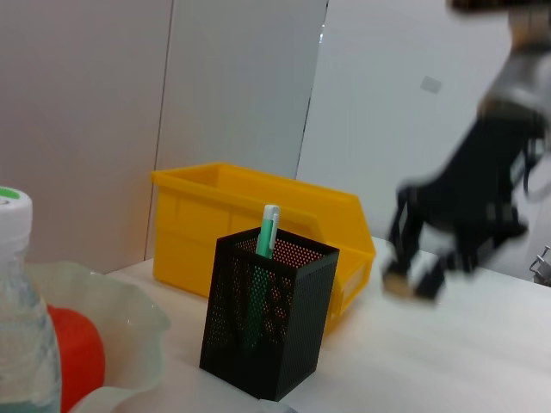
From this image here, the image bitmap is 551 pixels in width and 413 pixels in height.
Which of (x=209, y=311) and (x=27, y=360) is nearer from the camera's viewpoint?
(x=27, y=360)

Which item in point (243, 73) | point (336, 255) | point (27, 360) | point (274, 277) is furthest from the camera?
point (243, 73)

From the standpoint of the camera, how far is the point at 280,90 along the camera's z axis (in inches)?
32.30

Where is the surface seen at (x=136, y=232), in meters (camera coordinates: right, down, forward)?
(-0.151, 0.027, 0.597)

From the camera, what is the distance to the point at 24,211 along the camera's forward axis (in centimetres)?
18.2

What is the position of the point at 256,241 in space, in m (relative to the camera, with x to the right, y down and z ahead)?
(-0.011, 0.028, 0.445)

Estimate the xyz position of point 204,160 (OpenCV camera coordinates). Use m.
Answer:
(-0.084, -0.063, 0.681)

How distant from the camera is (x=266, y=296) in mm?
379

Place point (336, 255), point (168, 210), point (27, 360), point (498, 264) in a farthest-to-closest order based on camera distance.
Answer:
point (498, 264), point (168, 210), point (336, 255), point (27, 360)

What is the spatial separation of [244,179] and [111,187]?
163mm

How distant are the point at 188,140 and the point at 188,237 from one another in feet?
0.50

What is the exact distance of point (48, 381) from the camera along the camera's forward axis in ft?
0.66

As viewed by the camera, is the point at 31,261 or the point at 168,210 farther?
the point at 168,210

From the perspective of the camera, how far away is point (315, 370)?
44.9cm

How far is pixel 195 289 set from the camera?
550 mm

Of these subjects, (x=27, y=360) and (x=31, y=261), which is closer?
(x=27, y=360)

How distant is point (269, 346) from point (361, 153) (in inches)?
23.02

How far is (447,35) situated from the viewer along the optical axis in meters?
0.82

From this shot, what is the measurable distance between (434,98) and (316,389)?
1.903 feet

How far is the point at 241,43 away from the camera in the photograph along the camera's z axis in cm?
68.7

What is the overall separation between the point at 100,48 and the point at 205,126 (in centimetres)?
20.0

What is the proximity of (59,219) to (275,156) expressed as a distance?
1.432 ft

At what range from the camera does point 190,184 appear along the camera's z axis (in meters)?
0.52
